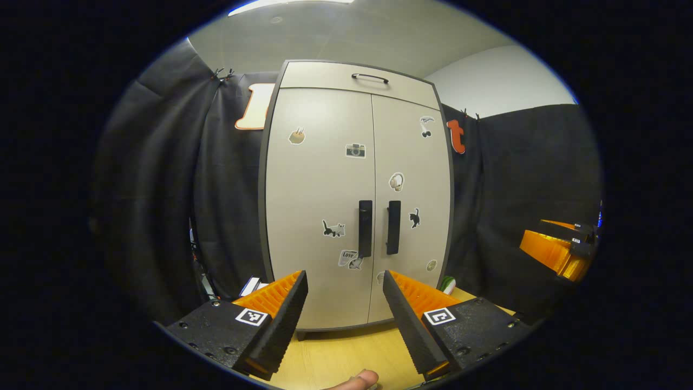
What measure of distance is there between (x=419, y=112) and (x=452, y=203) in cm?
32.6

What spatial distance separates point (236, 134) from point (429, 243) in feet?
2.90

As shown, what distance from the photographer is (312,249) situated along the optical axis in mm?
364

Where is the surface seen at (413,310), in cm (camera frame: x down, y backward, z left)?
(7.8, -7.9, -4.1)

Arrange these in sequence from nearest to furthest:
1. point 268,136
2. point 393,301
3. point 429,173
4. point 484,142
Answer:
point 393,301 → point 268,136 → point 429,173 → point 484,142

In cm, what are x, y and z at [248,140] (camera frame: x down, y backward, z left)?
(-29.1, -63.6, 43.0)

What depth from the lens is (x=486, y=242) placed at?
2.708 ft

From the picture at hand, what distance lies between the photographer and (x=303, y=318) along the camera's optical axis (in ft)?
1.19

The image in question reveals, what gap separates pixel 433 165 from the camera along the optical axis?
0.43m

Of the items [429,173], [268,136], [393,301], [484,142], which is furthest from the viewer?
[484,142]

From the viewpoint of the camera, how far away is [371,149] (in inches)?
15.48

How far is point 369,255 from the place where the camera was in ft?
1.24

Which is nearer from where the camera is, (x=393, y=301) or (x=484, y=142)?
(x=393, y=301)

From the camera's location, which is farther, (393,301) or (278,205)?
(278,205)

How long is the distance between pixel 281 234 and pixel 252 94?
775 millimetres

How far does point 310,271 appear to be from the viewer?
14.34 inches

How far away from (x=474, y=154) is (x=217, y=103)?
5.124 ft

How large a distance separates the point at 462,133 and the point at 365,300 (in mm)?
1170

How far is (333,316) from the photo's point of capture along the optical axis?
0.38m

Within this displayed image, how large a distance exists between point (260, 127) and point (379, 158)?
1.849ft

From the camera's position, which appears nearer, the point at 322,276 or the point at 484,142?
the point at 322,276

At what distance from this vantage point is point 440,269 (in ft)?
1.45

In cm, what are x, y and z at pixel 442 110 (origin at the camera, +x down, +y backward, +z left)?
(-33.7, -45.1, -32.5)
